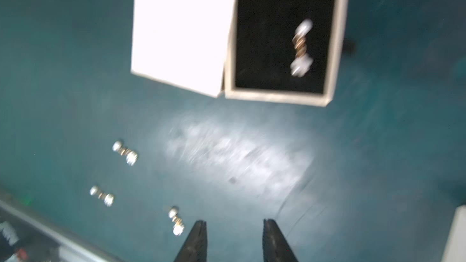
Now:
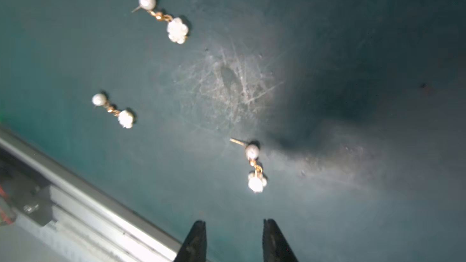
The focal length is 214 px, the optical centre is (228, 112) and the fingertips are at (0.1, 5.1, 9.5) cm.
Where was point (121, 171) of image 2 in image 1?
[107, 230]
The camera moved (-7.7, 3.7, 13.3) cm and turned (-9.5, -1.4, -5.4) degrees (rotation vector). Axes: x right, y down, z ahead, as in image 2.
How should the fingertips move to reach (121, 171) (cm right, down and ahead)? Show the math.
Same point in image 1: (107, 230)
Lens distortion: small
Corrected for the turn = (107, 230) rotated by (9.5, 1.4, 5.4) degrees = (114, 176)
Shift in x = 114 - 121 = -7 px, too small to triangulate
Depth ~ 17.9 cm
Right of the camera ~ -8.9 cm
Down from the camera ~ 4.5 cm
Offset = (right, down, depth) - fingertips = (-8.9, 4.5, 17.9) - (0.1, 5.1, 9.5) = (-9.0, -0.6, 8.4) cm
Would the fingertips close on that exact spot? no
